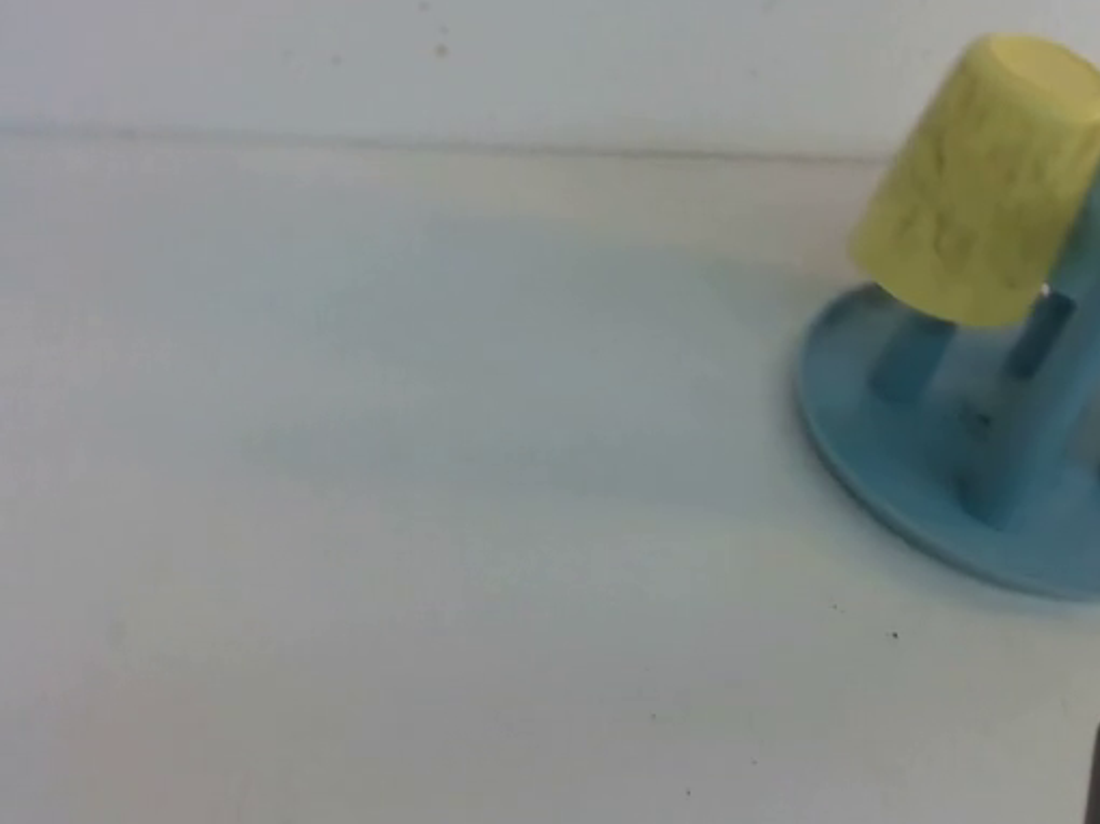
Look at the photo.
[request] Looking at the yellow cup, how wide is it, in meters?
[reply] 0.062
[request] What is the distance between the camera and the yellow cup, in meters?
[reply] 0.447
